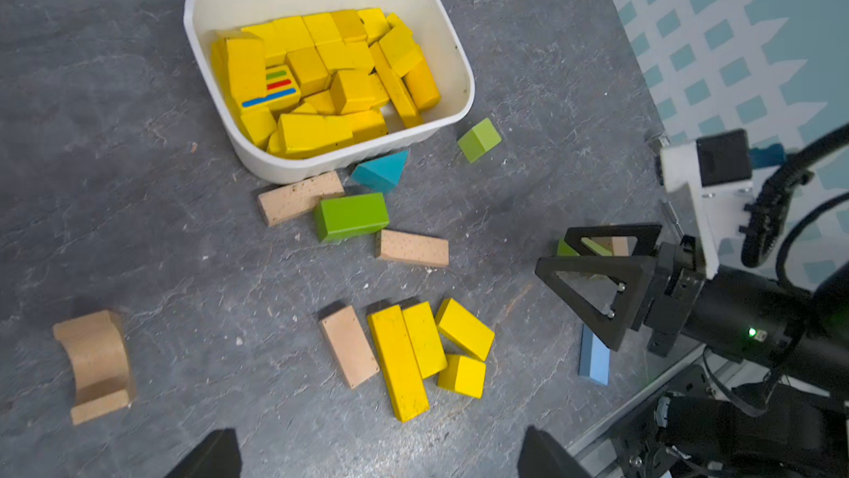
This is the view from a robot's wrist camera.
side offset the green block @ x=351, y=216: 21 millimeters left
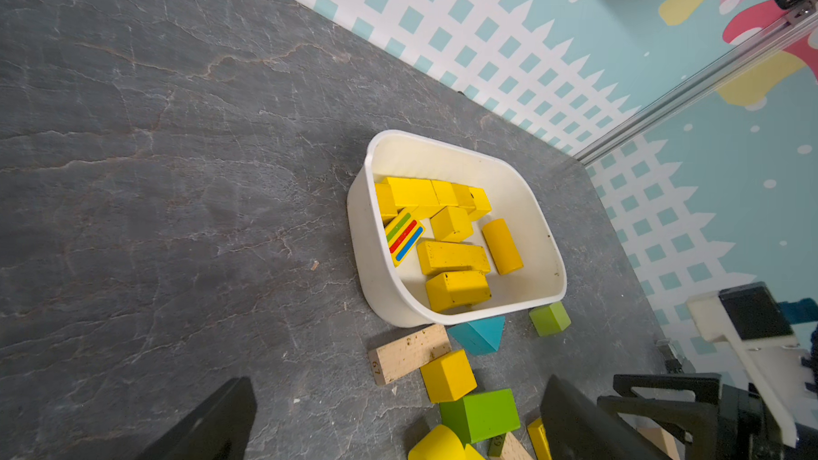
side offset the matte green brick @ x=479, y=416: 66 millimeters right
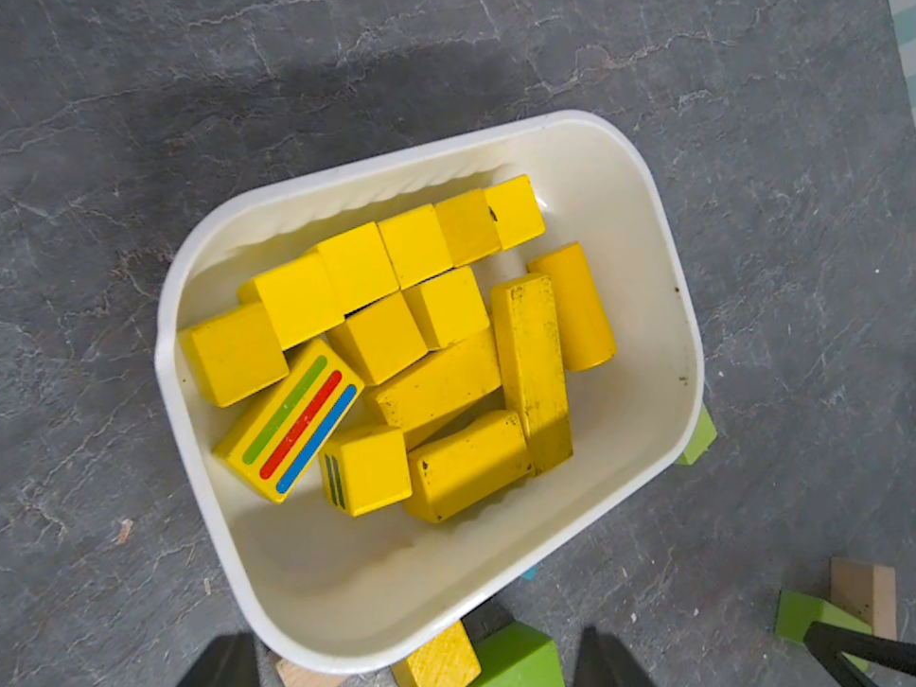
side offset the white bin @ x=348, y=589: 26 millimeters left
